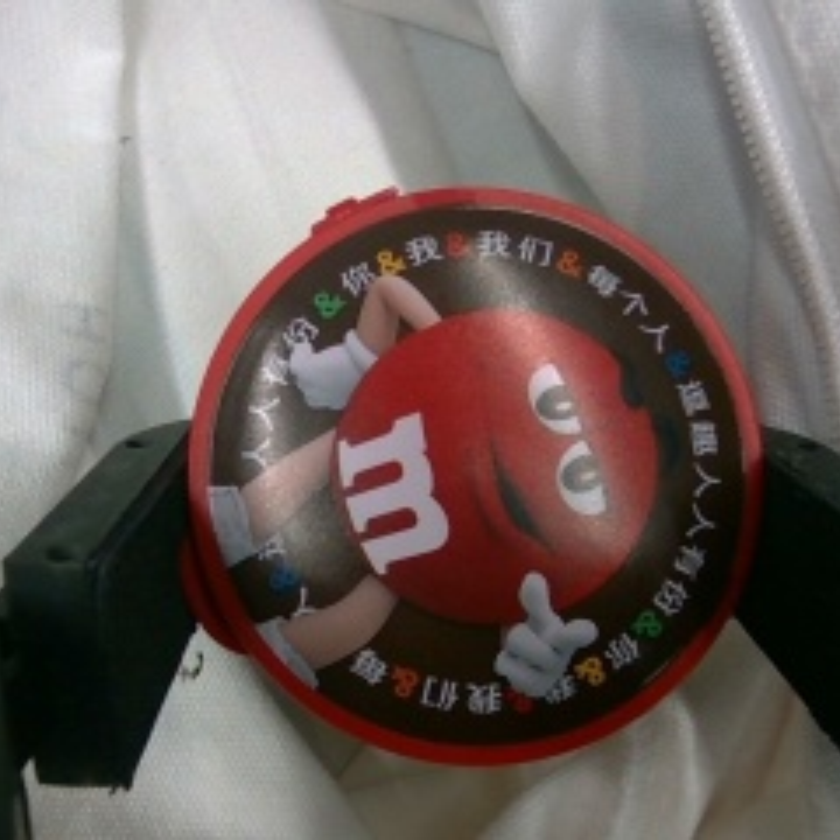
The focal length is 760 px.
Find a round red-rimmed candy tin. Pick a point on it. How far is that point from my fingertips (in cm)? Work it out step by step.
Where the fingertips would meet: at (450, 463), depth ≈ 11.2 cm
Round red-rimmed candy tin: at (477, 449), depth ≈ 7.4 cm
Forward = object depth − fingertip depth = 7.4 − 11.2 = -3.8 cm
Right of the fingertips ≈ 0.0 cm
Down from the fingertips ≈ -0.4 cm
Distance = √(forward² + right² + down²) = √((-3.8)² + 0.0² + (-0.4)²) = 3.8 cm
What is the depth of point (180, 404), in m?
0.155
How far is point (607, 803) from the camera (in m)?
0.113
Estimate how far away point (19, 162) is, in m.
0.145
